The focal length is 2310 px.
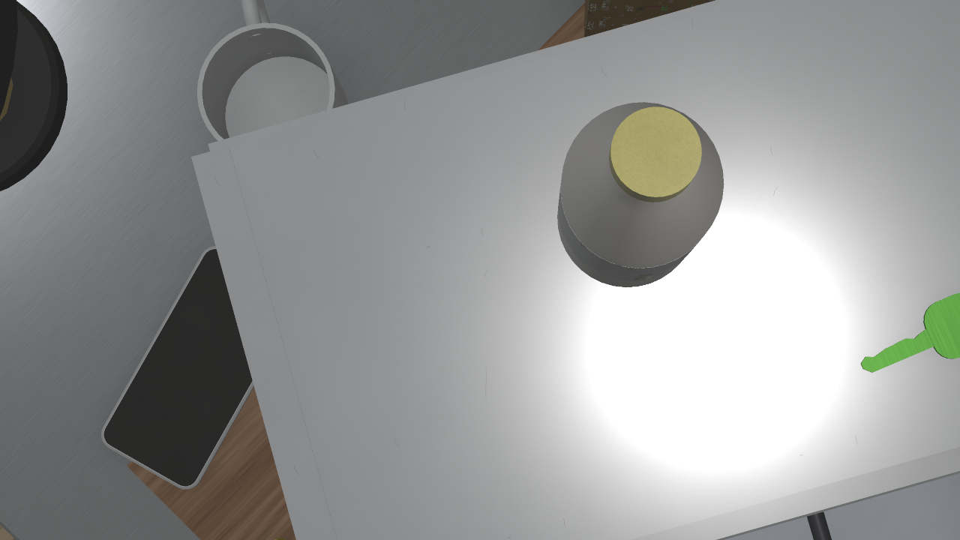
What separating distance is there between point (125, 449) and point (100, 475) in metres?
0.025

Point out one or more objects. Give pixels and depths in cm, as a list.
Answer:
- bottle [637,193]: 76.2 cm

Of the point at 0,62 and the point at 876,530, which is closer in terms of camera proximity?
the point at 876,530

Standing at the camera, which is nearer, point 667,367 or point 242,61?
point 667,367

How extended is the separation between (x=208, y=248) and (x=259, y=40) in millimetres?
143

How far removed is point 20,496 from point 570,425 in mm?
584

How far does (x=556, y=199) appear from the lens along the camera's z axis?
99.3cm

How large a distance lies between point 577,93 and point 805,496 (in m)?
0.200

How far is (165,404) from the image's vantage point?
4.773 feet

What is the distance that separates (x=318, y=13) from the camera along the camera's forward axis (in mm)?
1479

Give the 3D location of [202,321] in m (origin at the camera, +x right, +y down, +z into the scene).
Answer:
(-0.175, 0.032, 1.458)

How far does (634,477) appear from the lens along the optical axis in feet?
3.226

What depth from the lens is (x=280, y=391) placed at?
0.989 metres

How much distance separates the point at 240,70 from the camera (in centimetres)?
145.9

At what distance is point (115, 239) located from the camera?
147.2 centimetres

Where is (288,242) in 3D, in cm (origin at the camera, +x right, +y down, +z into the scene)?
(-8.2, -1.2, 99.4)

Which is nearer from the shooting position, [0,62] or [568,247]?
[568,247]

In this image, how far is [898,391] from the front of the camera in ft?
3.227
